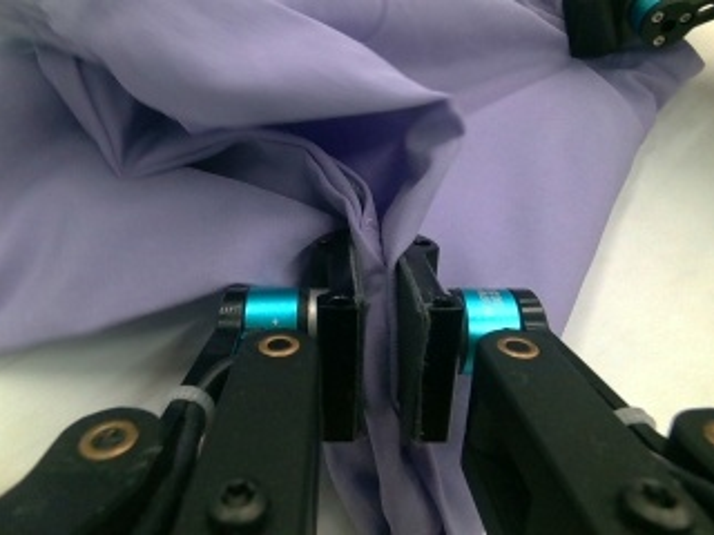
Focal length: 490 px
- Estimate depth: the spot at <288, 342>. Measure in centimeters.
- about 7cm
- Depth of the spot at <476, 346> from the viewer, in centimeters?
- about 7cm
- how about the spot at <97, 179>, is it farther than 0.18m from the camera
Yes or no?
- no
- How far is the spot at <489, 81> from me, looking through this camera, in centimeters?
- about 17cm
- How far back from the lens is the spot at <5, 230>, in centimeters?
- about 9cm
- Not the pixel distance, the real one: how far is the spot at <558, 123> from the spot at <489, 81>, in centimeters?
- about 3cm
